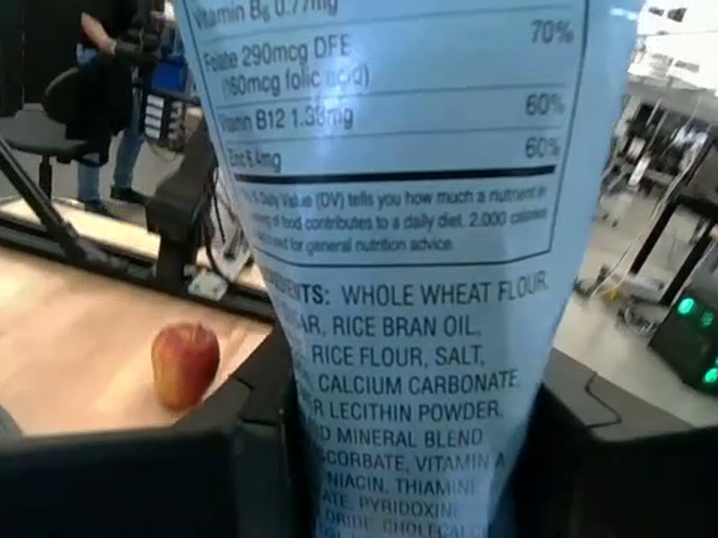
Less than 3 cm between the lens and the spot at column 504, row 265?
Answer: no
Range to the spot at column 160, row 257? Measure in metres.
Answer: 0.724 m or so.
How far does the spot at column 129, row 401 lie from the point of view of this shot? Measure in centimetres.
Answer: 54.8 cm.
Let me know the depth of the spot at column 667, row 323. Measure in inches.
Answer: 124.2 in or so.
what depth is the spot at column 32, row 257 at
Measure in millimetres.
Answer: About 755 mm.
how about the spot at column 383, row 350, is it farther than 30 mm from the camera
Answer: yes
